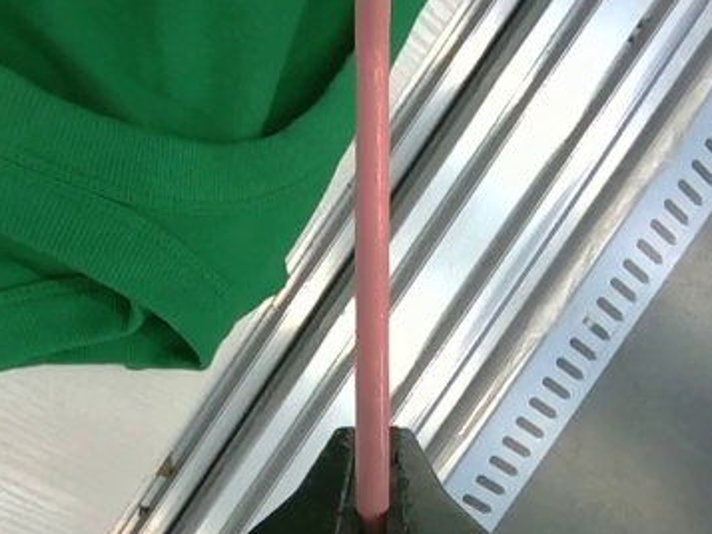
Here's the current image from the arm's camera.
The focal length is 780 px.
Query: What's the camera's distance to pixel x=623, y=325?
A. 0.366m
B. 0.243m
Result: A
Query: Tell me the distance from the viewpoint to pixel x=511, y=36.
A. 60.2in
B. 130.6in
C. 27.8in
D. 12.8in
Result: D
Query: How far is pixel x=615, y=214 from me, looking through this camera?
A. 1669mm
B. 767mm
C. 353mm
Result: C
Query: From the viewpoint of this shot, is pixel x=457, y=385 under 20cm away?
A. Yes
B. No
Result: B
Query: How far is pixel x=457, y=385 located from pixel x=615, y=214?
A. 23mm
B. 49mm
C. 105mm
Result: C
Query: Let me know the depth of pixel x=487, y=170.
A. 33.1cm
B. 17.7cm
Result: A
